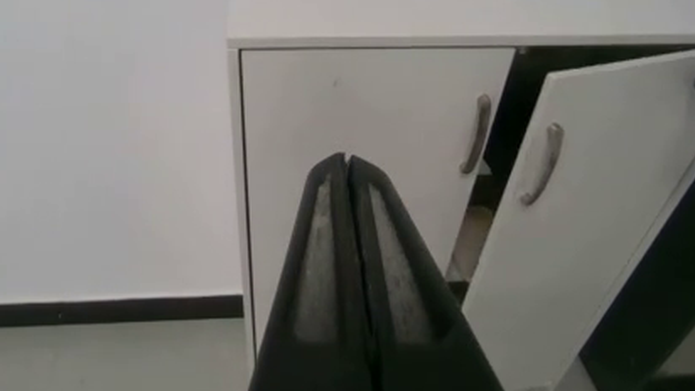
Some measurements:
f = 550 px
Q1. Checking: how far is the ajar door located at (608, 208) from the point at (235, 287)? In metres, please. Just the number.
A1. 0.657

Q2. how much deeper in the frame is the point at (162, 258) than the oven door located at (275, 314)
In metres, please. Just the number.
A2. Not found.

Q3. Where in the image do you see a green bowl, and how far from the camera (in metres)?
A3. Not in frame.

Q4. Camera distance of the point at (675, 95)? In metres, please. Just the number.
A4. 0.539

